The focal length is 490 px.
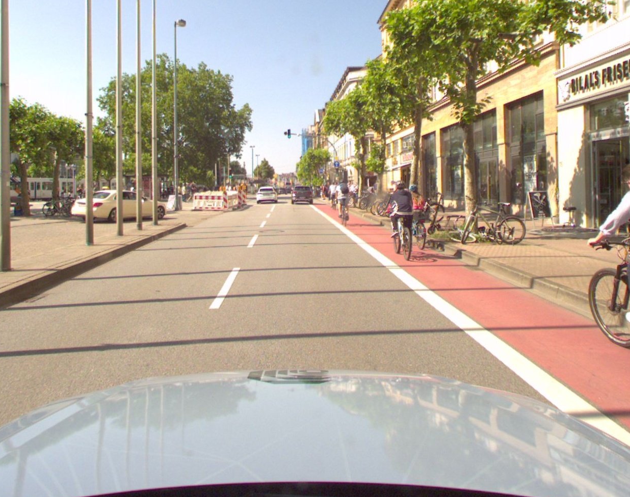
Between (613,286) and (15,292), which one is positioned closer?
(613,286)

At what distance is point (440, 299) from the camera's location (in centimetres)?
680

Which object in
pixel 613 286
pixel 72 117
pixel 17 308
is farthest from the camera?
pixel 72 117

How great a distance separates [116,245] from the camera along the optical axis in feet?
38.5

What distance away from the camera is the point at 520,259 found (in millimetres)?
9569

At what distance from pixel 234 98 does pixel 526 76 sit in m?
50.2

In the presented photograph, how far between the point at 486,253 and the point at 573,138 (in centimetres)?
811

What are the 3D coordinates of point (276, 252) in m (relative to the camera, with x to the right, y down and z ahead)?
(-0.92, 0.06, 11.19)

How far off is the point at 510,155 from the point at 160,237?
1462 cm

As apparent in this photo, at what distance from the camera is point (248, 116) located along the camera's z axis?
200 feet

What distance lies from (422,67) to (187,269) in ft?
31.9

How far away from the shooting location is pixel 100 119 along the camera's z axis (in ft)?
187

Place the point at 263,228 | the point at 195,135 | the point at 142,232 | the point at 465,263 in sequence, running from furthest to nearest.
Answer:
the point at 195,135 > the point at 263,228 > the point at 142,232 > the point at 465,263

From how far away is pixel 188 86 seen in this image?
5352 cm

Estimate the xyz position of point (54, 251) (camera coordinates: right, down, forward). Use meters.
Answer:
(-5.90, 0.07, 10.85)

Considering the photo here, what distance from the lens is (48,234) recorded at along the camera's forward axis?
49.0 feet

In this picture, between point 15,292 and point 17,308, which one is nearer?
point 17,308

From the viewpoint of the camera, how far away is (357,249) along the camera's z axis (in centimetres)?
1190

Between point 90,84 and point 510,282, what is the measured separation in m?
10.3

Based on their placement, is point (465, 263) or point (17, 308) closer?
point (17, 308)

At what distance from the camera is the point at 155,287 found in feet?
24.9

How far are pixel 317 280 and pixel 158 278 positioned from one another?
2.68 metres

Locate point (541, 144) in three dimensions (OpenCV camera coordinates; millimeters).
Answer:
(8261, -3827, 18523)
